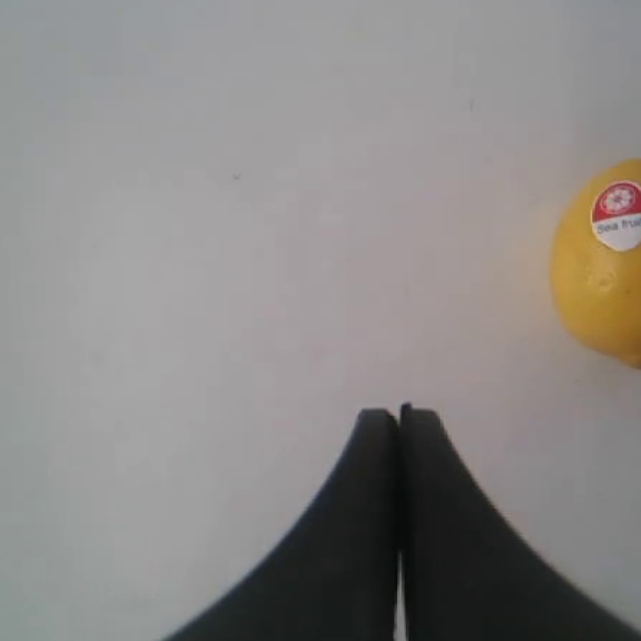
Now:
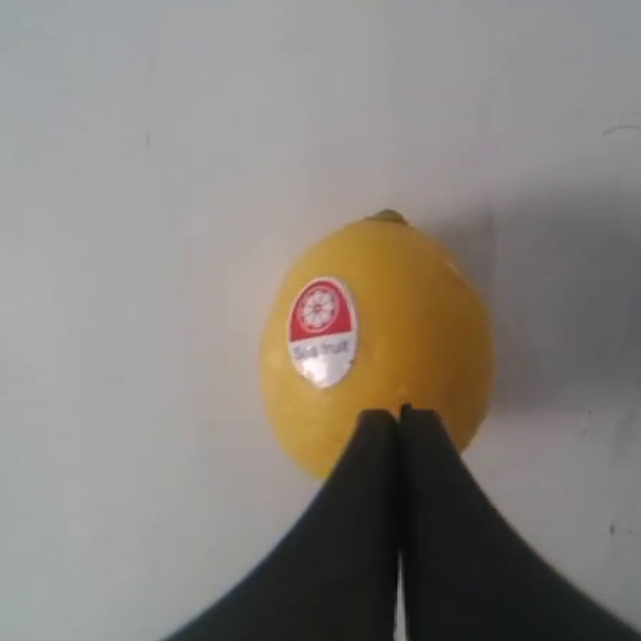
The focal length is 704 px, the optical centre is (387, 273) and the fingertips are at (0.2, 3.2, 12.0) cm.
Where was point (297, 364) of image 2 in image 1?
[599, 237]
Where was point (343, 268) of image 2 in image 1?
[636, 176]
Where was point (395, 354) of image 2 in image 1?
out of view
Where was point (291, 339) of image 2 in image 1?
[595, 220]
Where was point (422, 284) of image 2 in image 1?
out of view
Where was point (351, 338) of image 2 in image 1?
out of view
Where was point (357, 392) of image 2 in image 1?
out of view
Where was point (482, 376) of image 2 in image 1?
out of view
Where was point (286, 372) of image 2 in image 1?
[586, 247]
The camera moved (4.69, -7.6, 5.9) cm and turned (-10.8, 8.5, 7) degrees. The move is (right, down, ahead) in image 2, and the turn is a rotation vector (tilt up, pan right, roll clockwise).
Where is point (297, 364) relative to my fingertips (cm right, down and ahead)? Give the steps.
In image 1: (599, 237)
Lens distortion: small
Corrected for the turn = (599, 237) rotated by (10.8, -8.5, -7) degrees = (480, 85)
Disparity in y = 85 − 364 = -279 px
Pixels from centre = 85 − 273 = -188 px
Depth = (focal length × move down − pixels from centre × move ahead) / disparity = (704 × (-7.6) − (-188) × 5.9) / (-279) = (-5350.4 − (-1109.2)) / (-279) = -4241.2 / (-279) = 15.2 cm
Right of the camera = (x − centre x) × depth / focal length = (297 − 387) × 15.2 / 704 = -1.9 cm
Down from the camera = (y − centre y) × depth / focal length = (364 − 273) × 15.2 / 704 = 2.0 cm
From the fingertips = (right, down, depth) − fingertips = (-1.9, 2.0, 15.2) − (0.2, 3.2, 12.0) = (-2.1, -1.2, 3.2) cm
Between the fingers? no
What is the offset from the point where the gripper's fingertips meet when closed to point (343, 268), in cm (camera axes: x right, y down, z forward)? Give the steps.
In image 1: (636, 176)
Lens distortion: small
Corrected for the turn = (636, 176) rotated by (10.8, -8.5, -7) degrees = (511, 18)
Disparity in y = 18 − 268 = -250 px
Pixels from centre = 18 − 273 = -255 px
Depth = (focal length × move down − pixels from centre × move ahead) / disparity = (704 × (-7.6) − (-255) × 5.9) / (-250) = (-5350.4 − (-1504.5)) / (-250) = -3845.9 / (-250) = 15.4 cm
Right of the camera = (x − centre x) × depth / focal length = (343 − 387) × 15.4 / 704 = -1.0 cm
Down from the camera = (y − centre y) × depth / focal length = (268 − 273) × 15.4 / 704 = -0.1 cm
From the fingertips = (right, down, depth) − fingertips = (-1.0, -0.1, 15.4) − (0.2, 3.2, 12.0) = (-1.2, -3.3, 3.4) cm
Between the fingers? no
